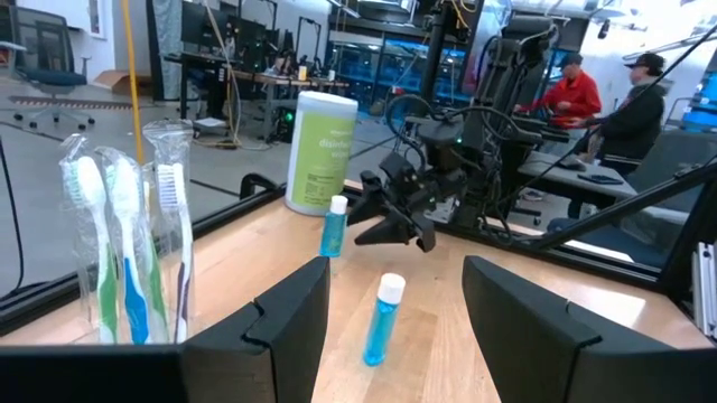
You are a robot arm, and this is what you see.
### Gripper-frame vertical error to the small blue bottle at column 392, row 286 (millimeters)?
125 down

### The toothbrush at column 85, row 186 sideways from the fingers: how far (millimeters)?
178 left

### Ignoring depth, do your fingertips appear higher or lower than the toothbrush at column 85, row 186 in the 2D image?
Lower.

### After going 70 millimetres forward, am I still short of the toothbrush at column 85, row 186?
Yes.

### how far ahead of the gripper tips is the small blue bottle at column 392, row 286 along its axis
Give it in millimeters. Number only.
186

